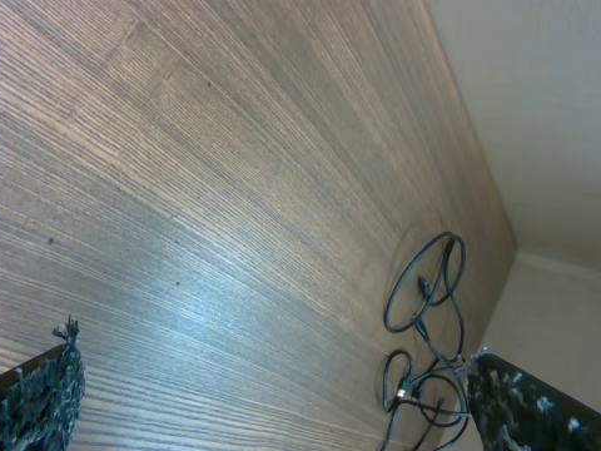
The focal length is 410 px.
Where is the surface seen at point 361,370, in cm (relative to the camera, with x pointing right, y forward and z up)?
(8.6, 58.0, -20.6)

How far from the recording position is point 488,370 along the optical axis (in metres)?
0.091

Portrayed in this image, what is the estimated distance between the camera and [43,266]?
0.256 meters

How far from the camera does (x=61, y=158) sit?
0.823 feet

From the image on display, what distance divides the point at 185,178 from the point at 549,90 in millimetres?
491

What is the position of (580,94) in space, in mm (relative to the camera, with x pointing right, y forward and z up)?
(352, 523, 165)

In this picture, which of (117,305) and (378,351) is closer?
(117,305)

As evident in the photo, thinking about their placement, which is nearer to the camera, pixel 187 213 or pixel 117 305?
pixel 117 305

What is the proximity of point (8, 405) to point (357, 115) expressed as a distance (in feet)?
1.408

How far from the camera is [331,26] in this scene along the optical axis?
0.395m

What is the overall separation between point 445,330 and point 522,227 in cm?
30.6

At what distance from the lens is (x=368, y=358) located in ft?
1.929

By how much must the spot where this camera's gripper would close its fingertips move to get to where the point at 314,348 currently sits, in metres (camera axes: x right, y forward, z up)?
(0.022, 0.395, -0.115)

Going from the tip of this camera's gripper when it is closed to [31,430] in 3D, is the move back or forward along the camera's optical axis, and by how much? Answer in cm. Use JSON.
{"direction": "back", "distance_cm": 1.8}

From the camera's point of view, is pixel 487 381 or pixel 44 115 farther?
pixel 44 115

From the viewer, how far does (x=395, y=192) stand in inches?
21.30

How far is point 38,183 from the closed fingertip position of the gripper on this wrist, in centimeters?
22.6

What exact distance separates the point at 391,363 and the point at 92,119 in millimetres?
554

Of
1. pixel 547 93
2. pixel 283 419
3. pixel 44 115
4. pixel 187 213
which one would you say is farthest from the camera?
pixel 547 93

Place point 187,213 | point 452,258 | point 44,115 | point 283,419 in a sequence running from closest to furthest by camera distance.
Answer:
point 44,115 → point 187,213 → point 283,419 → point 452,258

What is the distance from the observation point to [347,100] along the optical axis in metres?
0.435

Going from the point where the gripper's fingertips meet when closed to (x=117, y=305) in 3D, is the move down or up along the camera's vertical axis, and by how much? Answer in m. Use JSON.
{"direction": "down", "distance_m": 0.026}

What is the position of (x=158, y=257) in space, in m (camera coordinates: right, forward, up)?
(-0.112, 0.315, -0.025)

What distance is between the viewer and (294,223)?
0.418 metres

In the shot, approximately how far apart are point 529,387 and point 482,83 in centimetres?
59.1

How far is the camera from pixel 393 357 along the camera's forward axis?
25.27 inches

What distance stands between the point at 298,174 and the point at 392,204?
0.604 ft
